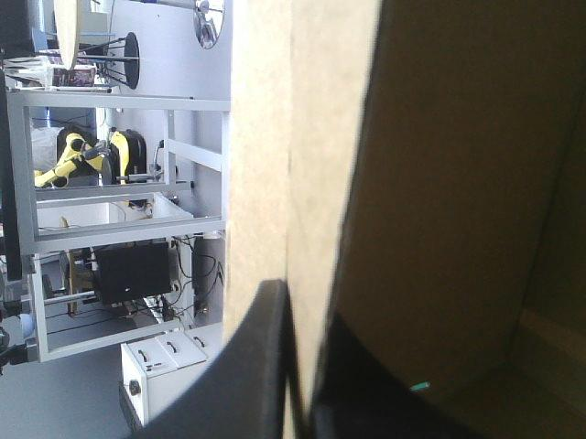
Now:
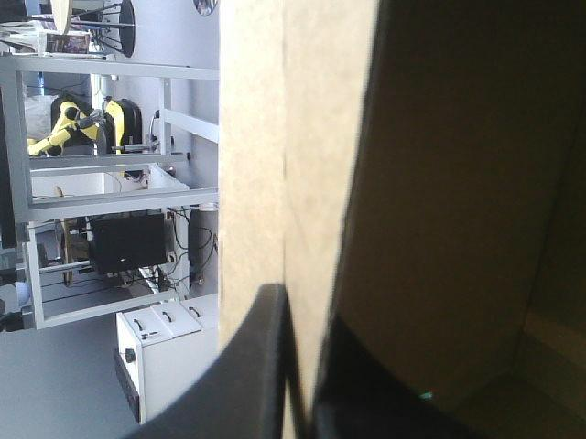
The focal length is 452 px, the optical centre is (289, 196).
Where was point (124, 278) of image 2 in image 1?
[128, 308]
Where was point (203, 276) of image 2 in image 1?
[208, 305]
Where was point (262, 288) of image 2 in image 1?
moved
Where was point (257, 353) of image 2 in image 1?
on the gripper
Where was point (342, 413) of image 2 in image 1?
on the gripper
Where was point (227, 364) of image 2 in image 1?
on the gripper
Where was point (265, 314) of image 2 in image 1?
on the gripper
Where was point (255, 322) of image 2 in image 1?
on the gripper
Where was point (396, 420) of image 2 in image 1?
on the gripper
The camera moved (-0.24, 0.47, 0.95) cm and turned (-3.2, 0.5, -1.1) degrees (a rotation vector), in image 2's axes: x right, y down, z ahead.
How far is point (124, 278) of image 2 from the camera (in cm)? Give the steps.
Match in image 1: (128, 308)
Lens distortion: small
Corrected for the turn = (128, 308) rotated by (3.2, -0.5, 1.1) degrees = (124, 279)
Disparity in y = 279 - 278 = 1 px, too small to triangulate
Estimated depth ≈ 277.1 cm
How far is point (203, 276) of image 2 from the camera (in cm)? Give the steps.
Match in image 1: (208, 305)
Lens distortion: small
Corrected for the turn = (208, 305) rotated by (3.2, -0.5, 1.1) degrees = (203, 277)
Disparity in y = 277 - 276 = 1 px, too small to triangulate
Estimated depth ≈ 268.1 cm
